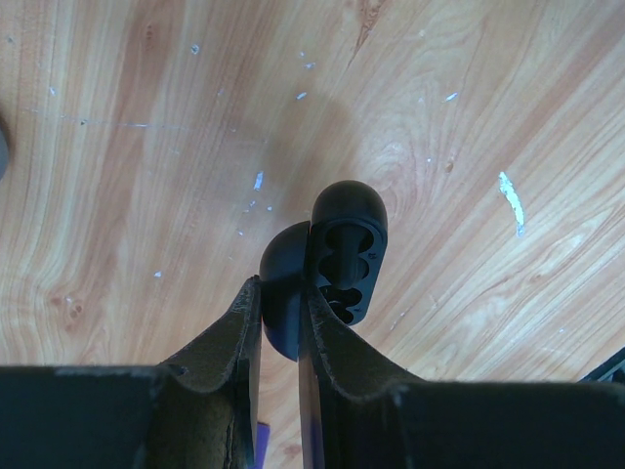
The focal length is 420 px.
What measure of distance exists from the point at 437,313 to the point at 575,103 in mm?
108

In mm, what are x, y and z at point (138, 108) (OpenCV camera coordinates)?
(-65, -47, 155)

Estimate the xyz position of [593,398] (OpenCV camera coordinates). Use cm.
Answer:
(2.2, 1.3, 3.5)

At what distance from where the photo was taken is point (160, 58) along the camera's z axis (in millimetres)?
145

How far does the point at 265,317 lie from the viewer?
14.2cm

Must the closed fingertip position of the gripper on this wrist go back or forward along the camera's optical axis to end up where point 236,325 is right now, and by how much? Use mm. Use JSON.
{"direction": "back", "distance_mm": 52}

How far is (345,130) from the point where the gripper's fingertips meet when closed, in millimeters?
64

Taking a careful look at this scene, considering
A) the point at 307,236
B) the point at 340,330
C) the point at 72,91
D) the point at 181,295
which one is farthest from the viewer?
the point at 181,295

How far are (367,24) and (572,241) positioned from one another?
0.131 meters

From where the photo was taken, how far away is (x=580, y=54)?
5.92 inches

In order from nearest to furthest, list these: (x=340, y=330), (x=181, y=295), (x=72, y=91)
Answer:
1. (x=340, y=330)
2. (x=72, y=91)
3. (x=181, y=295)

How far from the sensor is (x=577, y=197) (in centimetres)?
18.1

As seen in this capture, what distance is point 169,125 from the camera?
158 millimetres

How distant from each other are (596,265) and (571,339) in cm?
4.8

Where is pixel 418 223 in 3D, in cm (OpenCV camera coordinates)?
(4.5, -0.5, 18.5)

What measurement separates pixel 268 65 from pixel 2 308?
18.4cm

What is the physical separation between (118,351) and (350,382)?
19.8 cm

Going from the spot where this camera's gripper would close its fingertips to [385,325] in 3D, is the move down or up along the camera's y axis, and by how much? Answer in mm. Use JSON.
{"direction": "down", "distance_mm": 28}

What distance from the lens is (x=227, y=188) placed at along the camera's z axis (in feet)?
0.569

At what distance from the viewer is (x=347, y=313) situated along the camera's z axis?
14.8cm

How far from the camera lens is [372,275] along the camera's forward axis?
0.451ft

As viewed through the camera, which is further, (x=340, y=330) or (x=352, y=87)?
(x=352, y=87)

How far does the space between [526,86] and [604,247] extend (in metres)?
0.089

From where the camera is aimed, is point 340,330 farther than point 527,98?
No

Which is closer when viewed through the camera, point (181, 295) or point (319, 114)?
point (319, 114)

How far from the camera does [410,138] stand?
16.5cm

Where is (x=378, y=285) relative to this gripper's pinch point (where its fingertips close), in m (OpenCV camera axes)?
(0.042, 0.006, 0.055)
